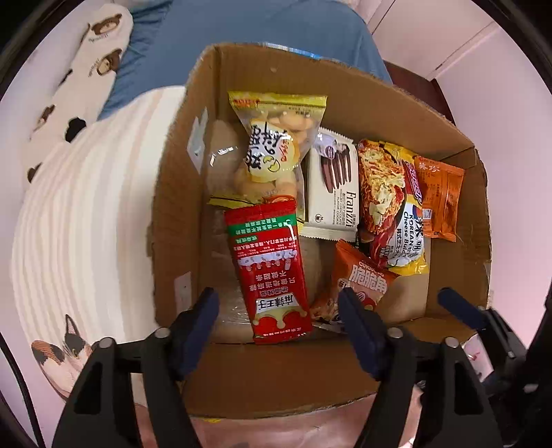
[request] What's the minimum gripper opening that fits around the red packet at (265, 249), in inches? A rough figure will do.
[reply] 2 in
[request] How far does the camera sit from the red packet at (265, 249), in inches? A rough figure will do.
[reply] 7 in
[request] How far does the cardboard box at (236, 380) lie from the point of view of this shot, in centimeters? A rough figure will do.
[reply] 13 cm
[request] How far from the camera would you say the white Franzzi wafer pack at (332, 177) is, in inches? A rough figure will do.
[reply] 8 in
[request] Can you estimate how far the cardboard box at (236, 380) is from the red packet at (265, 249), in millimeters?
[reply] 111 mm
